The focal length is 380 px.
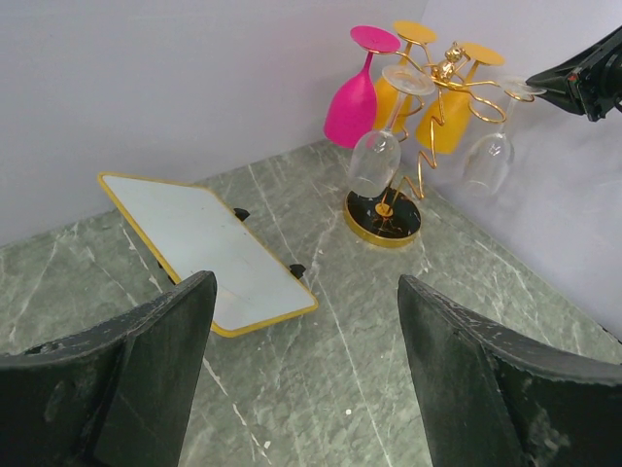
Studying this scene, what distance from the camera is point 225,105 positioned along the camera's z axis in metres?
0.644

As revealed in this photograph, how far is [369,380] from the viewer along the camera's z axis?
0.529m

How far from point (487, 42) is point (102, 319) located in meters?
0.787

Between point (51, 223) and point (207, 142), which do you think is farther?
point (207, 142)

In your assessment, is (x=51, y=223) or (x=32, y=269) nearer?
(x=32, y=269)

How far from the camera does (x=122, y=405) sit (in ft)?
0.268

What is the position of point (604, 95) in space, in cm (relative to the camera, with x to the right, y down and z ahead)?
(36.2, -17.2, 46.1)

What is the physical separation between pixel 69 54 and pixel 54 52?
0.59 inches

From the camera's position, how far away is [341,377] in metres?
0.525

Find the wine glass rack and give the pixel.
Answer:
[384,219]

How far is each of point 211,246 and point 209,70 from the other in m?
0.275

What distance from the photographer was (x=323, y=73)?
73.8 centimetres

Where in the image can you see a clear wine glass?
(489, 161)

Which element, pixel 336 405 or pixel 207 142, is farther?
pixel 207 142

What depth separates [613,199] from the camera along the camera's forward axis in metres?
0.629

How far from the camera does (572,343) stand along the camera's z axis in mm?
641

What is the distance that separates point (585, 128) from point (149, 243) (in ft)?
2.275

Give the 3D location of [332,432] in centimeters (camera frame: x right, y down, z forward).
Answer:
(2.9, 24.6, 47.5)

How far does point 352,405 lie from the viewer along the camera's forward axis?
50.2 cm
